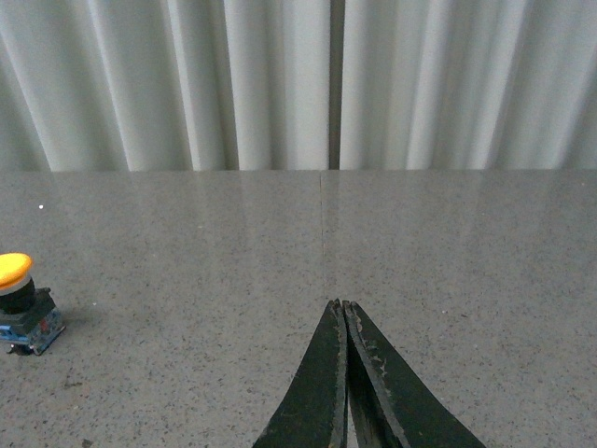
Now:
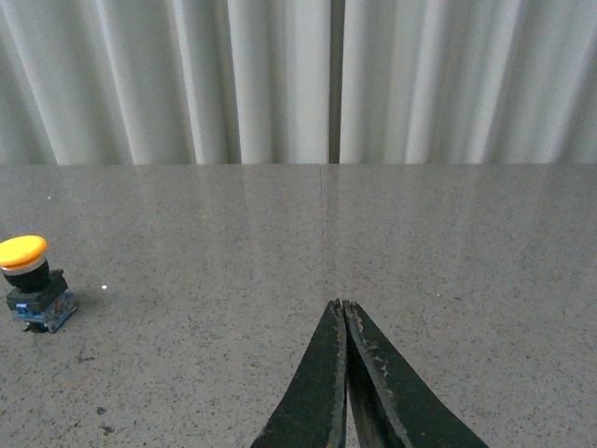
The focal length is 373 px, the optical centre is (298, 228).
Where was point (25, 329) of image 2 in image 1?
[9, 352]
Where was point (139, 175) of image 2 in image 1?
[134, 182]
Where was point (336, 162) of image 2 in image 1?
[336, 169]
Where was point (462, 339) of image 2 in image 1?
[469, 361]
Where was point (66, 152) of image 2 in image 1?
[60, 158]
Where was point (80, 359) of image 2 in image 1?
[67, 385]
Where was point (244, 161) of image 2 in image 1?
[242, 168]
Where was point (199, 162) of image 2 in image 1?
[195, 169]
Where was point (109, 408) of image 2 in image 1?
[95, 440]
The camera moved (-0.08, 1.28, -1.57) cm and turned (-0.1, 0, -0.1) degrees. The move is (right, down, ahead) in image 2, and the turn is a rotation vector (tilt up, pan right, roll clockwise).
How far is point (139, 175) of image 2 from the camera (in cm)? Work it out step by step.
Match in image 1: (134, 182)
Lens distortion: small
Corrected for the turn = (134, 182) rotated by (0.1, 0, 0.1) degrees = (134, 181)
Parallax in y = 181 - 175 = 6 px, too small to triangulate
Depth: about 62.9 cm
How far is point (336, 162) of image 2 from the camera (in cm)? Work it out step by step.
Match in image 1: (336, 169)
Lens distortion: small
Corrected for the turn = (336, 169) rotated by (0.1, 0, 0.1) degrees = (336, 168)
Parallax in y = 168 - 162 = 6 px, too small to triangulate
Depth: about 70.4 cm
